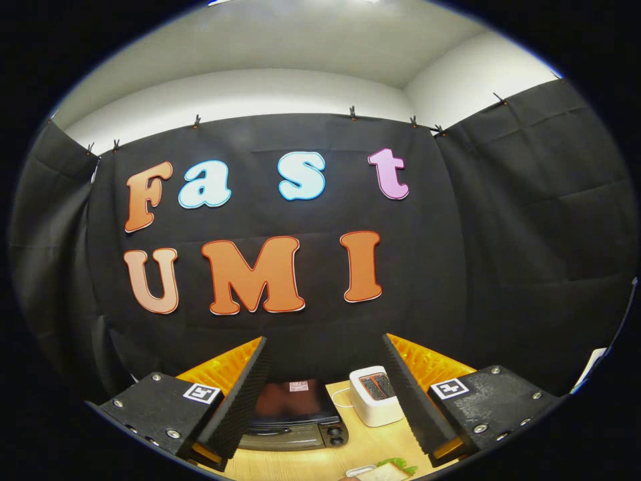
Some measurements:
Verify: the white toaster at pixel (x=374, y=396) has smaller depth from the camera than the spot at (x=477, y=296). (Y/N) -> Y
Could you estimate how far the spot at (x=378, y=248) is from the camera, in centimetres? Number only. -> 80.9
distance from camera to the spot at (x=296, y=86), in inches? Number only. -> 41.5
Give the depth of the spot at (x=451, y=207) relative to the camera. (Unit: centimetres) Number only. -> 92.1
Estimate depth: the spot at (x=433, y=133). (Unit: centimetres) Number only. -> 105.9
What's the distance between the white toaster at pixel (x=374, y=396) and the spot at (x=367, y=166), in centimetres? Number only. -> 93.7
